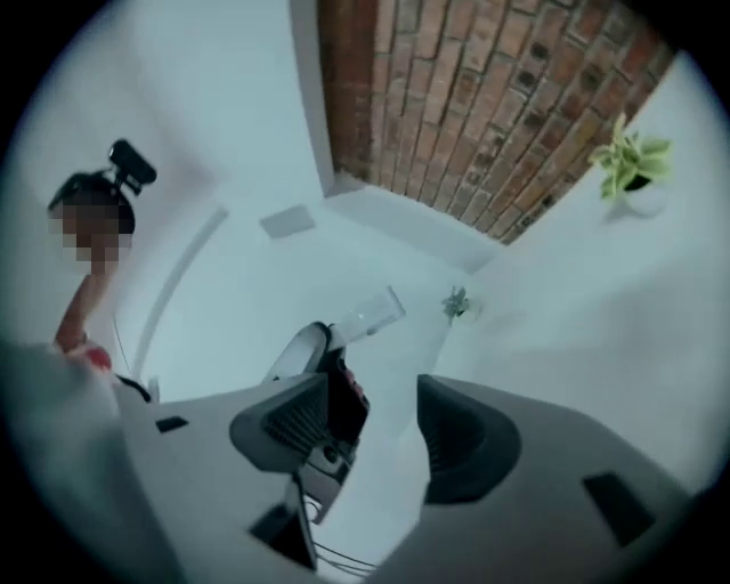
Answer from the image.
(1) From the camera, how far is point (444, 285)?
Solution: 674 mm
(2) Is point (326, 348) nearer to the camera than point (251, 157), or the other way round?
Solution: point (326, 348)
(3) the depth at point (462, 233)?
Solution: 604 mm
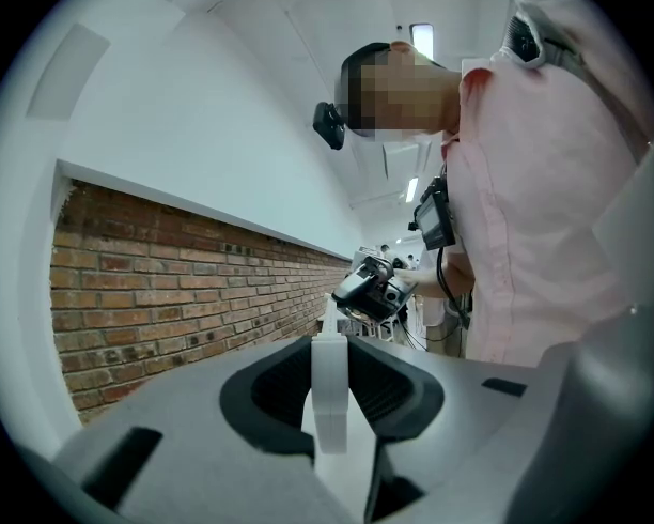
(4) From the camera, how far is point (355, 226)?
Solution: 3617 mm
(5) Is point (279, 147) nearer to the camera than point (414, 185), or the other way round?
Solution: point (279, 147)
(6) the depth at point (320, 147)?
Solution: 2122 mm
